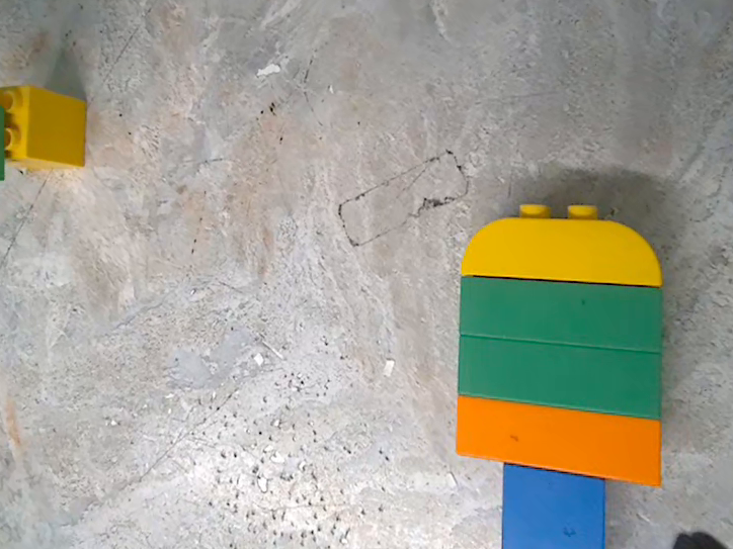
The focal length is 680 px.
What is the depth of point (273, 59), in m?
0.311
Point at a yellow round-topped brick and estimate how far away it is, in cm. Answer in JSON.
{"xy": [535, 245], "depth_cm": 23.3}
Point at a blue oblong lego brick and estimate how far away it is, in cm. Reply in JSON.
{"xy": [555, 507], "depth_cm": 22.4}
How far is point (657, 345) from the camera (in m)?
0.217
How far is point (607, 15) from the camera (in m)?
0.260
